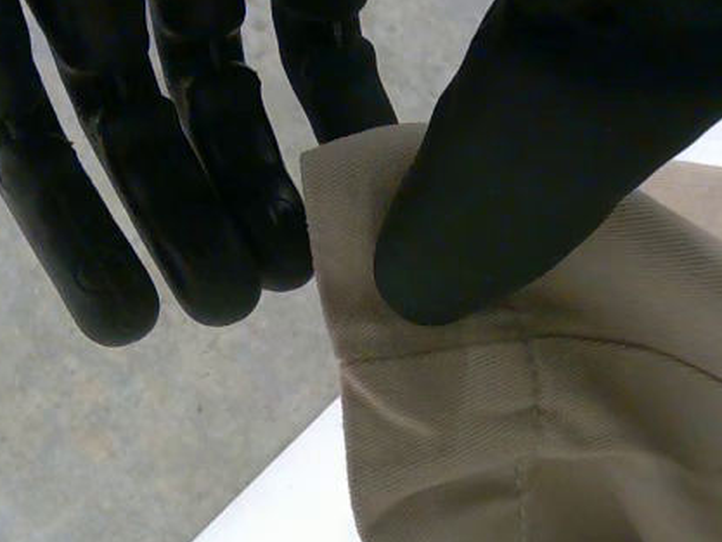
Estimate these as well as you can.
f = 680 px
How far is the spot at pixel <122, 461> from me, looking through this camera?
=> 67.7 cm
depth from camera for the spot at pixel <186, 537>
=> 70.1 cm
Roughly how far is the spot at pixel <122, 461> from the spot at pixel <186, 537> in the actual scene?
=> 11.1 cm
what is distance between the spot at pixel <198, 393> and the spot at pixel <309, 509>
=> 18.3 cm
